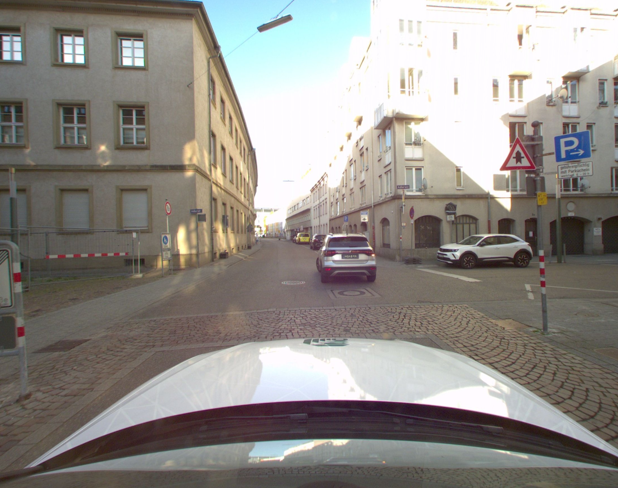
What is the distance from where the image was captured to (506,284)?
7.85m

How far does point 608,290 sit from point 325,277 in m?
7.52

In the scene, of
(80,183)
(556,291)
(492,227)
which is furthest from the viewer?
(492,227)

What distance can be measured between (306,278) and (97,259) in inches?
306

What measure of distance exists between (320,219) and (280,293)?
1462 inches

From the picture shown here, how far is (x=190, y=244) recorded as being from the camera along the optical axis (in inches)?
568

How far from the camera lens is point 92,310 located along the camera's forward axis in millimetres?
6466

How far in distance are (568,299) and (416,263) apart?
796cm

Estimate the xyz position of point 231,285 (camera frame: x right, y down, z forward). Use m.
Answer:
(-2.42, 1.29, 8.73)

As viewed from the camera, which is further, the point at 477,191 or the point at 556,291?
the point at 477,191

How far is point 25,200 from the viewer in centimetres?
1410

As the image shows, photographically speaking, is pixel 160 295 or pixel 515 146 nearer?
pixel 515 146

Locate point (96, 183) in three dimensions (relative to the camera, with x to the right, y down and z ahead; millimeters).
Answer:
(-10612, -3019, 14107)

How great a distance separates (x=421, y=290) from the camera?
7211mm

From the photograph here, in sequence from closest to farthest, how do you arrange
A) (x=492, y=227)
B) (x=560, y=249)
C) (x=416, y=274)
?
(x=416, y=274) < (x=560, y=249) < (x=492, y=227)

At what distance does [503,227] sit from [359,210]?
1019cm

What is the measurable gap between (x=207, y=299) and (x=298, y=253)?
649 inches

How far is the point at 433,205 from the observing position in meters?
15.1

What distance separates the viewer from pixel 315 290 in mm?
7550

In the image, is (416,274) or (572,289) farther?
(416,274)

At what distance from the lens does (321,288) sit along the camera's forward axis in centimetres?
777

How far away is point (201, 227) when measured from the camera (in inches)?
597

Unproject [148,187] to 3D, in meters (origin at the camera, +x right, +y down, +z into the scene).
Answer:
(-8.17, -2.87, 14.21)
